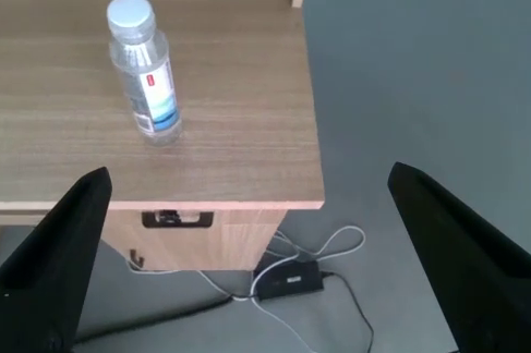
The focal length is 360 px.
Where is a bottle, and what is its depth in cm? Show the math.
Position in the image: (140, 58)
Endpoints: (120, 75), (170, 67)
Apparent span = √((170 − 120)² + (75 − 67)²) = 51 px
Physical span ≈ 5.0 cm
Distance = focal length × physical span ÷ apparent span = 360 × 5.0 ÷ 51 = 35.3 cm
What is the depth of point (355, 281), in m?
1.19
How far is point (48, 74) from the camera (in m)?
0.49
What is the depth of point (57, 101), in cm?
48.4
